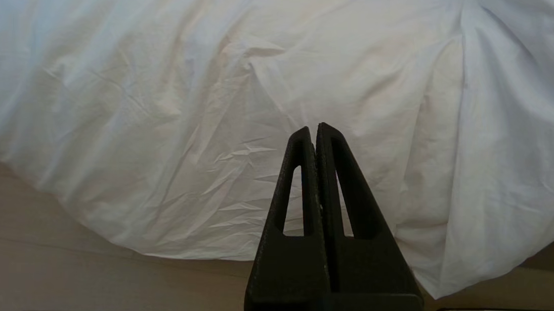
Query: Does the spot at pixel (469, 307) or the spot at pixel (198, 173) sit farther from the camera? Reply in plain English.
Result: That's the spot at pixel (469, 307).
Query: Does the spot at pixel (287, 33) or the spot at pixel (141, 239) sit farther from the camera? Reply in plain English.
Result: That's the spot at pixel (141, 239).
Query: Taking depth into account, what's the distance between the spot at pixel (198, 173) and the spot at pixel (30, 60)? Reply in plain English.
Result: Around 311 millimetres.
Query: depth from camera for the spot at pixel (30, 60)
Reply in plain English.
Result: Somewhere near 508 millimetres.
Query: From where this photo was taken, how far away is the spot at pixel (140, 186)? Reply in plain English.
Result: Roughly 542 millimetres.
